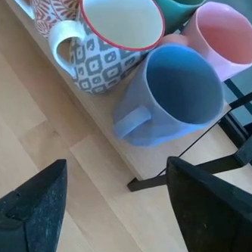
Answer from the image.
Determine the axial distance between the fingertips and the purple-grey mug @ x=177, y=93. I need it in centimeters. Around 18.1 centimeters to go.
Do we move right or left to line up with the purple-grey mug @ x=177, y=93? Right, as far as I can tell.
